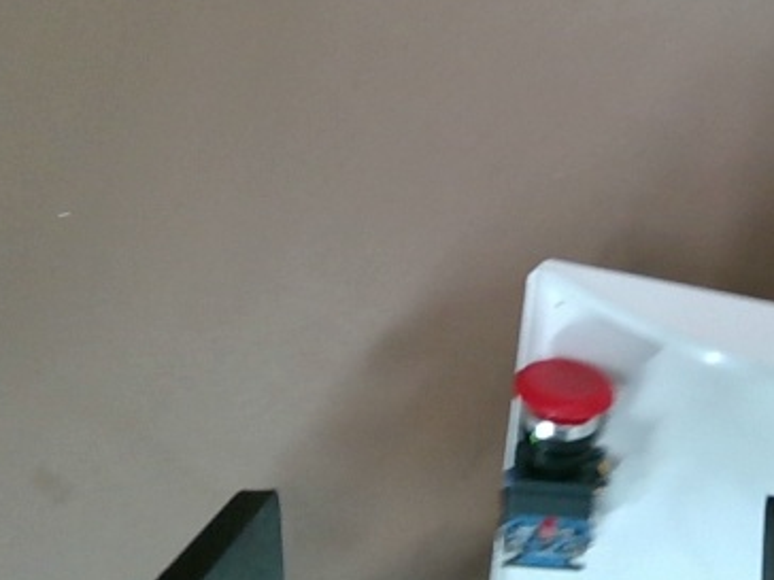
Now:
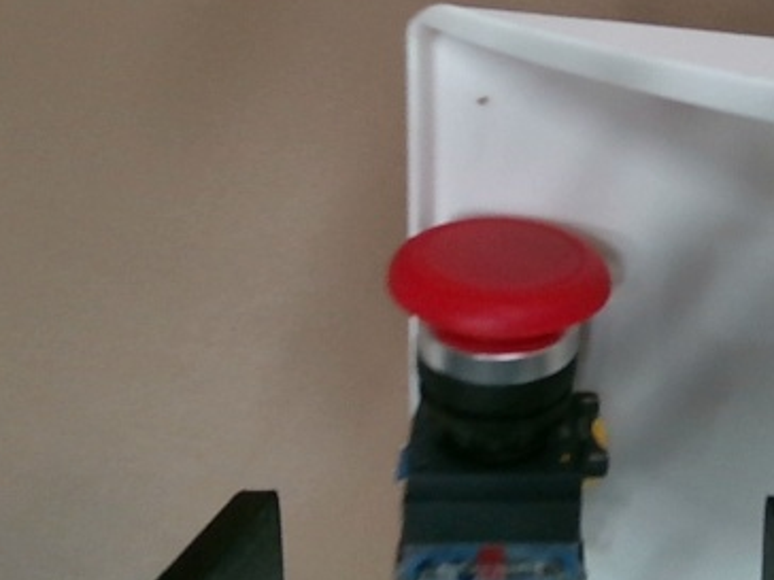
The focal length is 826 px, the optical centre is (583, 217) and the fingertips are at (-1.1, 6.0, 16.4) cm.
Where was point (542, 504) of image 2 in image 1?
[574, 500]
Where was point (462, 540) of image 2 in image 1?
[535, 514]
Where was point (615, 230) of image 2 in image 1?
[618, 368]
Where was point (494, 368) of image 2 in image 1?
[558, 433]
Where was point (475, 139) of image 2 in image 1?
[554, 321]
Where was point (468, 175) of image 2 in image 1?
[550, 337]
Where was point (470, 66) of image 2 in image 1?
[556, 288]
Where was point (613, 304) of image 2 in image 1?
[615, 405]
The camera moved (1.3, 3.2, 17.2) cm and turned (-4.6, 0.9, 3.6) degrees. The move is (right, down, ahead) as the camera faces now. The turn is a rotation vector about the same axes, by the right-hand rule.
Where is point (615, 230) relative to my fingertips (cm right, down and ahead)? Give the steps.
Match in image 1: (618, 368)
Lens distortion: small
With the camera's turn undone = (618, 368) rotated by (4.6, -0.9, -3.6) degrees = (612, 298)
Parallax in y = 298 - 230 = 68 px
Pixels from centre = 298 - 217 = 81 px
Depth = (focal length * move down - pixels from centre * move ahead) / parallax = (826 * 3.2 - 81 * 17.2) / 68 = (2643.2 - 1393.2) / 68 = 1250 / 68 = 18.4 cm
Right of the camera = (x - centre x) * depth / focal length = (615 - 583) * 18.4 / 826 = 0.7 cm
Down from the camera = (y - centre y) * depth / focal length = (230 - 217) * 18.4 / 826 = 0.3 cm
From the fingertips = (right, down, depth) - fingertips = (0.7, 0.3, 18.4) - (-1.1, 6.0, 16.4) = (1.8, -5.7, 2.0) cm
Would closing now pinch that exact spot? no
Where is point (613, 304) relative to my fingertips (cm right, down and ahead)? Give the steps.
Match in image 1: (615, 405)
Lens distortion: too large to triangulate
Depth by eye ~ 20.2 cm
Right of the camera = (x - centre x) * depth / focal length = (613 - 583) * 20.2 / 826 = 0.7 cm
Down from the camera = (y - centre y) * depth / focal length = (304 - 217) * 20.2 / 826 = 2.1 cm
From the fingertips = (right, down, depth) - fingertips = (0.7, 2.1, 20.2) - (-1.1, 6.0, 16.4) = (1.8, -3.9, 3.8) cm
Would closing now pinch that exact spot? no
